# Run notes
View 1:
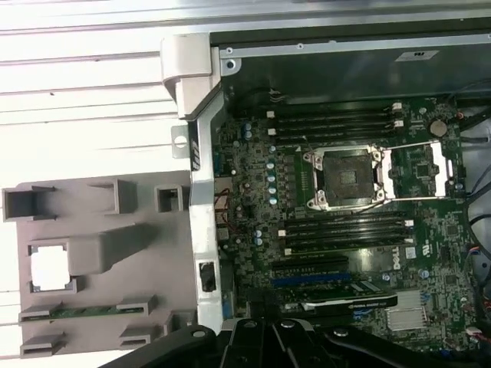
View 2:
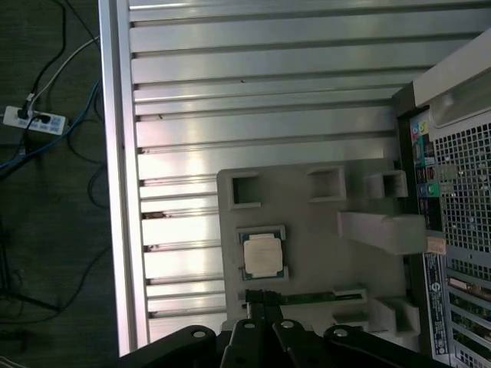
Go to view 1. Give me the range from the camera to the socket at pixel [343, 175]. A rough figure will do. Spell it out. Thirty-six centimetres
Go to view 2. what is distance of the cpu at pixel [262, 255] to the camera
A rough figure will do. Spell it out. Thirty-five centimetres
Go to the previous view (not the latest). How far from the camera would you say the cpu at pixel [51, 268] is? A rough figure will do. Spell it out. Thirty-five centimetres
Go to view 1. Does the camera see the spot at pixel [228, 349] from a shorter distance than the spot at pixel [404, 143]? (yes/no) Yes
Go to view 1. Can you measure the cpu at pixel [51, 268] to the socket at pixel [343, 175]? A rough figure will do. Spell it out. Thirty-six centimetres
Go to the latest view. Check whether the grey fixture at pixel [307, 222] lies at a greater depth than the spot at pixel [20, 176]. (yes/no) No
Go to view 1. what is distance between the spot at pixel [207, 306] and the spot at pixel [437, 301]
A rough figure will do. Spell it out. Thirty centimetres
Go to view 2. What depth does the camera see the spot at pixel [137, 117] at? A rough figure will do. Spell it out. Thirty-seven centimetres
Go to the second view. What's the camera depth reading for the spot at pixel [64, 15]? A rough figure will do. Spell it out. One hundred twenty centimetres
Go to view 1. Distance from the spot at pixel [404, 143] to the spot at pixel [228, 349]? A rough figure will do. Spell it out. Thirty-five centimetres
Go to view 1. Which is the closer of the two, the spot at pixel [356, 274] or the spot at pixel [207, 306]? The spot at pixel [207, 306]
